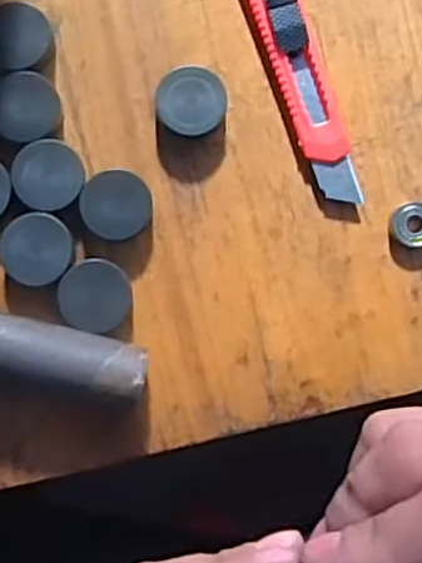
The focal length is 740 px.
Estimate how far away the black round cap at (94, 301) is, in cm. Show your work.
Opposite edges: (97, 258), (97, 334)
True size ≈ 3.5 cm
Apparent size = 334 − 258 = 76 px
Distance = focal length × true size / apparent size = 740 × 3.5 / 76 = 34.1 cm
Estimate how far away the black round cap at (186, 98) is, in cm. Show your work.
Opposite edges: (190, 65), (190, 139)
True size ≈ 3.5 cm
Apparent size = 139 − 65 = 74 px
Distance = focal length × true size / apparent size = 740 × 3.5 / 74 = 35.0 cm
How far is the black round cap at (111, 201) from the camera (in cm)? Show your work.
Opposite edges: (78, 206), (153, 206)
True size ≈ 3.5 cm
Apparent size = 153 − 78 = 75 px
Distance = focal length × true size / apparent size = 740 × 3.5 / 75 = 34.5 cm
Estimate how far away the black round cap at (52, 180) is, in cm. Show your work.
Opposite edges: (10, 176), (85, 176)
True size ≈ 3.5 cm
Apparent size = 85 − 10 = 75 px
Distance = focal length × true size / apparent size = 740 × 3.5 / 75 = 34.5 cm
